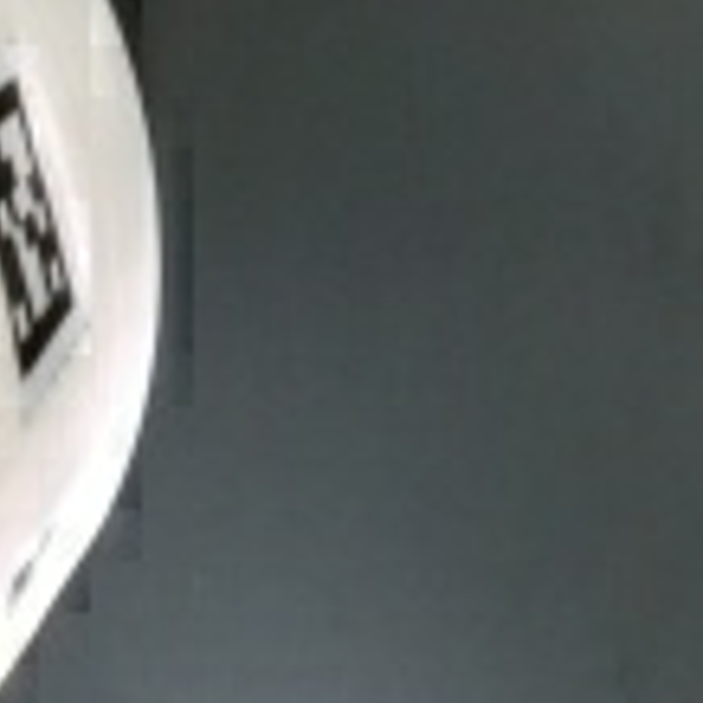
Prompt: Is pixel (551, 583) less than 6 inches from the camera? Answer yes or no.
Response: No.

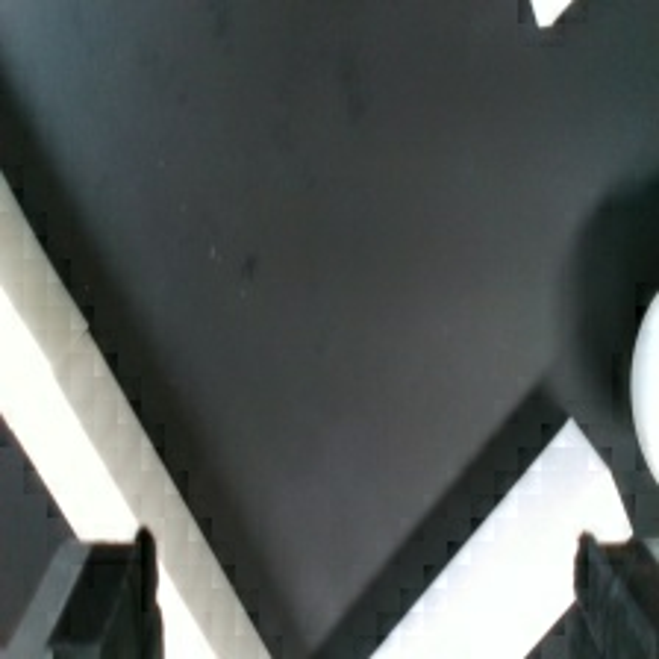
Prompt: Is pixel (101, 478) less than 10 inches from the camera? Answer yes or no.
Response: Yes.

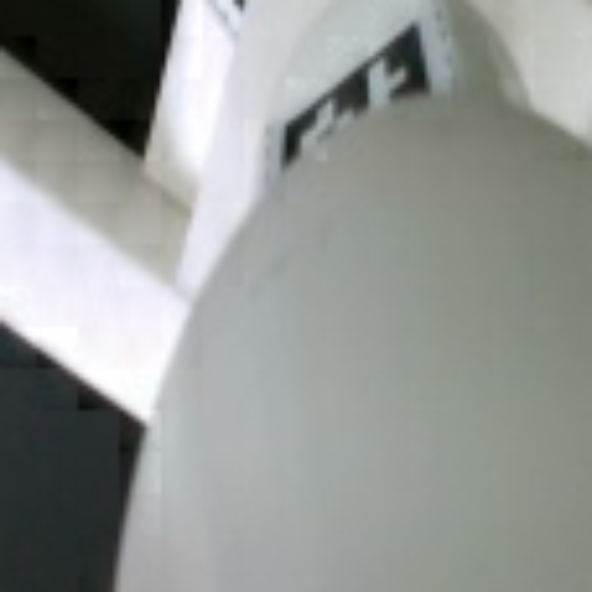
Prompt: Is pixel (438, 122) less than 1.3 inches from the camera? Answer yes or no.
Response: No.

